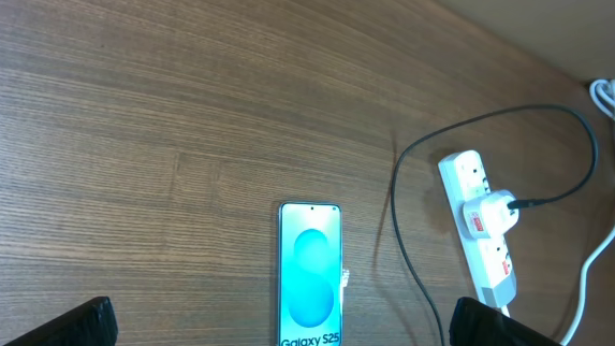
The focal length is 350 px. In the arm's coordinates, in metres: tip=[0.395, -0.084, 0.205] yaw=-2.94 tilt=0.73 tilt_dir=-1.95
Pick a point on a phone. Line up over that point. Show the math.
Phone: pixel (309, 227)
Going straight down, the gripper lands at: (169, 263)
Error right in the picture ≈ 0.132 m
Error up in the picture ≈ 0.034 m
Picture right, in the arm's axes = (cos(yaw), sin(yaw)) = (cos(-2.94), sin(-2.94)) = (-0.980, -0.200)
Picture up, in the arm's axes = (-sin(yaw), cos(yaw)) = (0.200, -0.980)
Move = error right × picture right + error up × picture up = 0.132 × (-0.980, -0.200) + 0.034 × (0.200, -0.980) = (-0.123, -0.060) m
New position = tip + move = (0.395, -0.084) + (-0.123, -0.060) = (0.272, -0.144) m
Length of the move = √((-0.123)² + (-0.060)²) = 0.137 m
Already lined up (within 0.02 m)? 0.137 ≥ 0.02, so no
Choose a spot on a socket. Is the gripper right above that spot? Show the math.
Socket: pixel (462, 169)
Going straight down, the gripper lands at: (169, 263)
Error right in the picture ≈ 0.343 m
Error up in the picture ≈ 0.112 m
Picture right, in the arm's axes = (cos(yaw), sin(yaw)) = (cos(-2.94), sin(-2.94)) = (-0.980, -0.200)
Picture up, in the arm's axes = (-sin(yaw), cos(yaw)) = (0.200, -0.980)
Move = error right × picture right + error up × picture up = 0.343 × (-0.980, -0.200) + 0.112 × (0.200, -0.980) = (-0.314, -0.178) m
New position = tip + move = (0.395, -0.084) + (-0.314, -0.178) = (0.081, -0.262) m
Length of the move = √((-0.314)² + (-0.178)²) = 0.361 m
Lined up (within 0.02 m)? 0.361 ≥ 0.02, so no
